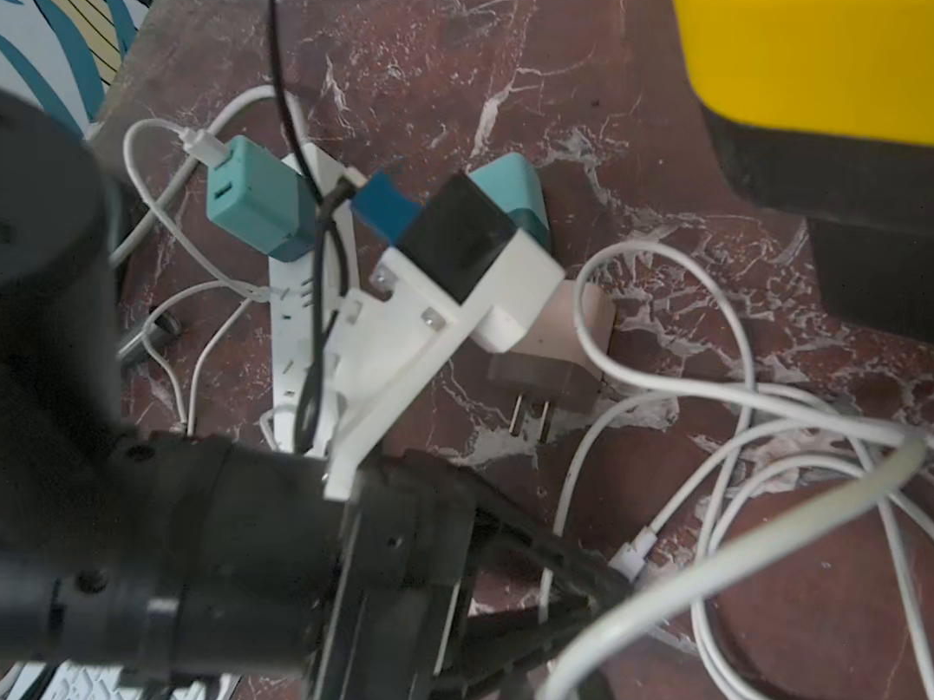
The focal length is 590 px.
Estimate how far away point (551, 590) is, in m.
0.224
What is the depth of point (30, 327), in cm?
9.0
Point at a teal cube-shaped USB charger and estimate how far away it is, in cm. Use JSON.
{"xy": [261, 204], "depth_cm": 28.0}
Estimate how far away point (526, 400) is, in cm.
25.3
